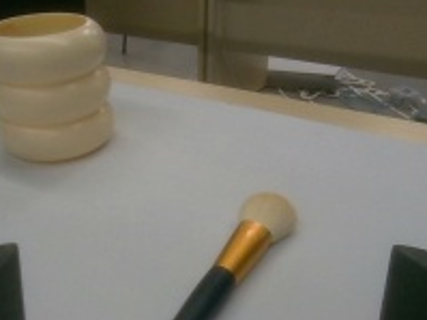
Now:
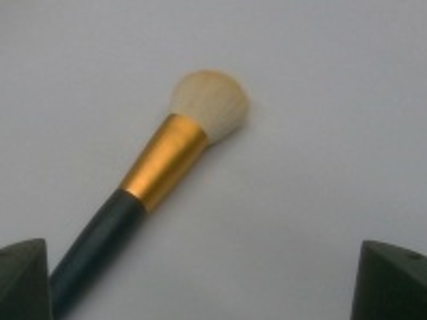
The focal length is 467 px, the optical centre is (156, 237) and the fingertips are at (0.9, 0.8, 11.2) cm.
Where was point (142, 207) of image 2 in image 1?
[233, 277]
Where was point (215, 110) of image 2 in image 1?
[274, 217]
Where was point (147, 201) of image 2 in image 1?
[236, 274]
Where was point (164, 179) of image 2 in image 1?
[244, 262]
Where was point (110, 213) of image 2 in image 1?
[209, 282]
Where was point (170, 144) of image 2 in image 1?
[246, 238]
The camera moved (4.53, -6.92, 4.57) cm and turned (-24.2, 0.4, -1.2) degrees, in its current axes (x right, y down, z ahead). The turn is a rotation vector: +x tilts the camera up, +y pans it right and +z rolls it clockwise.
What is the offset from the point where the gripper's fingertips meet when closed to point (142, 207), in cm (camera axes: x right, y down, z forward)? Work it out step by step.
In image 1: (233, 277)
Lens distortion: small
Corrected for the turn = (233, 277) rotated by (24.2, -0.4, 1.2) degrees = (235, 75)
Parallax in y = 75 − 207 = -132 px
Pixels from centre = 75 − 237 = -162 px
Depth = (focal length × move down − pixels from centre × move ahead) / parallax = (467 × (-6.92) − (-162) × 4.57) / (-132) = (-3231.64 − (-740.34)) / (-132) = -2491.3 / (-132) = 18.9 cm
Right of the camera = (x − centre x) × depth / focal length = (142 − 156) × 18.9 / 467 = -0.6 cm
Down from the camera = (y − centre y) × depth / focal length = (207 − 237) × 18.9 / 467 = -1.2 cm
From the fingertips = (right, down, depth) − fingertips = (-0.6, -1.2, 18.9) − (0.9, 0.8, 11.2) = (-1.5, -2.0, 7.7) cm
Is that point where the fingertips would close? no
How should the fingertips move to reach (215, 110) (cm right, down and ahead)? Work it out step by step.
In image 1: (274, 217)
Lens distortion: small
Corrected for the turn = (274, 217) rotated by (24.2, -0.4, 1.2) degrees = (287, 6)
Parallax in y = 6 − 110 = -104 px
Pixels from centre = 6 − 237 = -231 px
Depth = (focal length × move down − pixels from centre × move ahead) / parallax = (467 × (-6.92) − (-231) × 4.57) / (-104) = (-3231.64 − (-1055.67)) / (-104) = -2175.97 / (-104) = 20.9 cm
Right of the camera = (x − centre x) × depth / focal length = (215 − 156) × 20.9 / 467 = 2.6 cm
Down from the camera = (y − centre y) × depth / focal length = (110 − 237) × 20.9 / 467 = -5.7 cm
From the fingertips = (right, down, depth) − fingertips = (2.6, -5.7, 20.9) − (0.9, 0.8, 11.2) = (1.7, -6.5, 9.7) cm
Is that point where the fingertips would close? no
